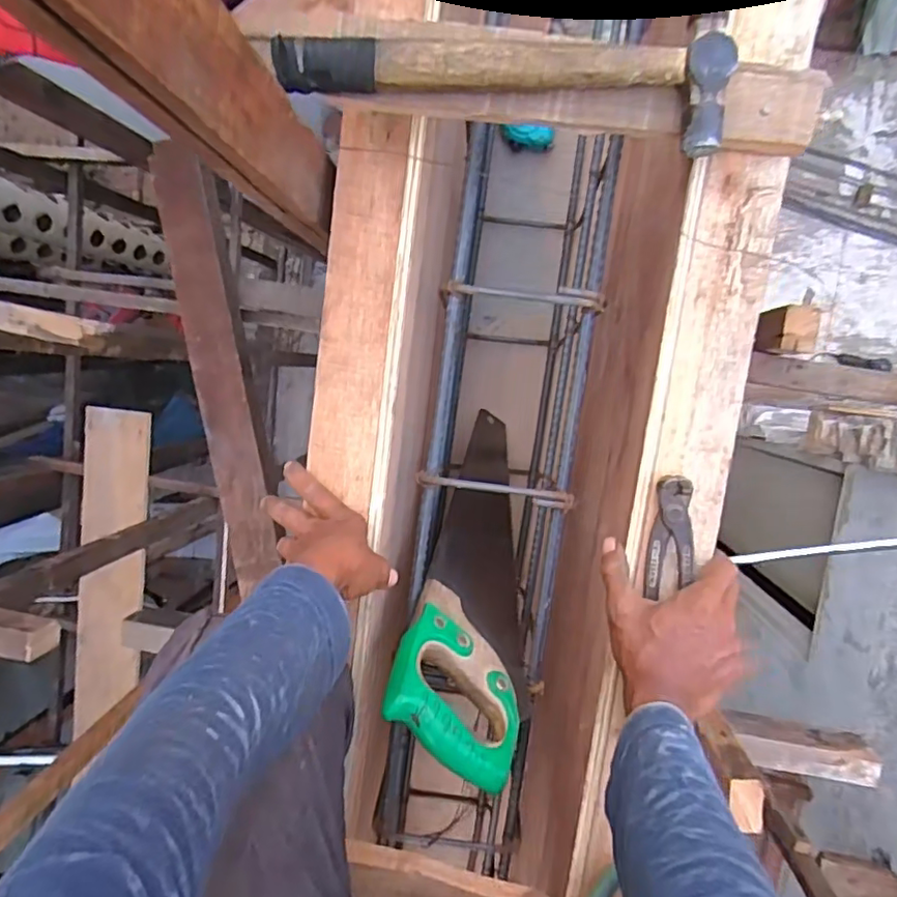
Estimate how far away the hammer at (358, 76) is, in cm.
40.0
